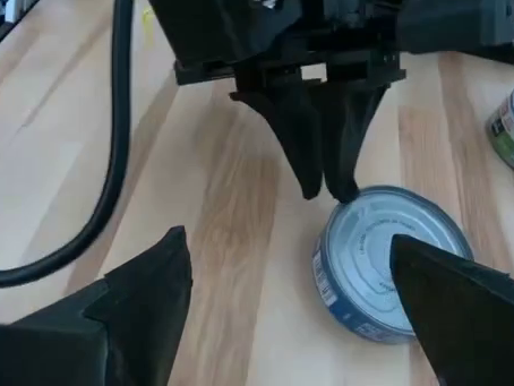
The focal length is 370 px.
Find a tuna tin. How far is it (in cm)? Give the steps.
Pixel: (388, 212)
Edge pixels: (339, 321), (427, 200)
Apparent size = sqrt((427 - 339)^2 + (321 - 200)^2) = 150 px
True size ≈ 8.8 cm
Depth = focal length * true size / apparent size = 370 * 8.8 / 150 = 21.7 cm
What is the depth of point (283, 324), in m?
0.202
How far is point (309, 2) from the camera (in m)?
0.160
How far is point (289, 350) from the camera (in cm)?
19.5
